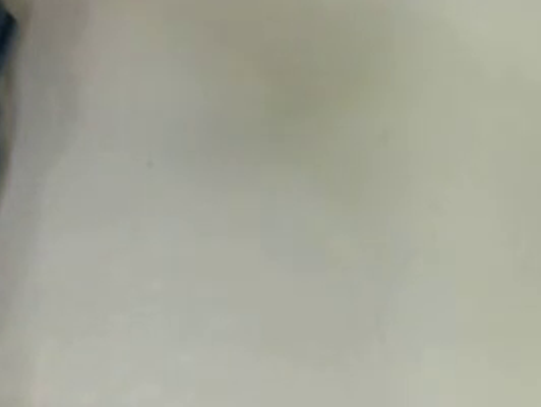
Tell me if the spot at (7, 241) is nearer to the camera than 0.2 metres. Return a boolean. False
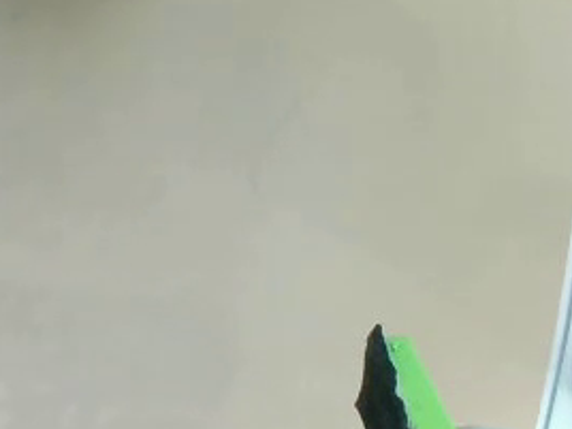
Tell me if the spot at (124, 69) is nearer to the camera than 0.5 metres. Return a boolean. True
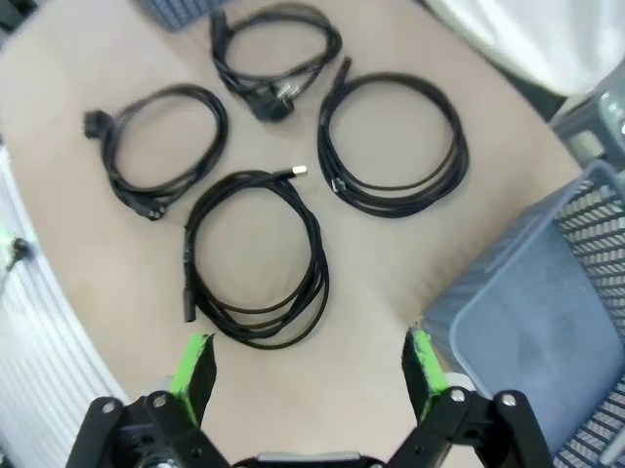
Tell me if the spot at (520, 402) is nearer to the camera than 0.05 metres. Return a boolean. False
